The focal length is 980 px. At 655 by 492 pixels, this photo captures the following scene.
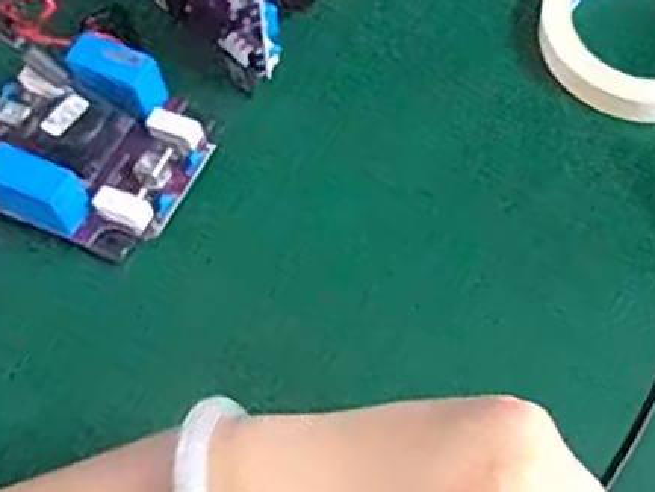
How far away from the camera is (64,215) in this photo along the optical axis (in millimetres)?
432

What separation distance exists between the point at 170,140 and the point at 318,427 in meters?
0.189

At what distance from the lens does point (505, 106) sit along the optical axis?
1.576 ft

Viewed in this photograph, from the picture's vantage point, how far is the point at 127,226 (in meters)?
0.432

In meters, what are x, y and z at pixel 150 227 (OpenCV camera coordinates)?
(-0.074, -0.008, 0.433)

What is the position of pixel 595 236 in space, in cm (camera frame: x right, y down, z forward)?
(12.4, -0.4, 44.3)

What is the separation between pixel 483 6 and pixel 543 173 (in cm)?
10.1

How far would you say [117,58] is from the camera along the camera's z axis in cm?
44.3

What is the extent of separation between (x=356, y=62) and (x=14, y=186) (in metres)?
0.168

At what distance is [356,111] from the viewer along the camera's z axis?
0.486 m

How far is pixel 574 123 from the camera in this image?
469 millimetres

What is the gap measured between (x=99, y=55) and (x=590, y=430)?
26.4cm

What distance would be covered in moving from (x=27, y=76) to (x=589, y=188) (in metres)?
0.262

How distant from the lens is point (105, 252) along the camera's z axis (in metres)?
0.432

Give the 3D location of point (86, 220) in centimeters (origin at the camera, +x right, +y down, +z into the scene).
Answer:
(-10.0, -1.1, 43.4)

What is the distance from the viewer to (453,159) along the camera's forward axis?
1.565 feet

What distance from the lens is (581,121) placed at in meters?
0.468

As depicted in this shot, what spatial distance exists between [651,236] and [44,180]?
26.3 cm
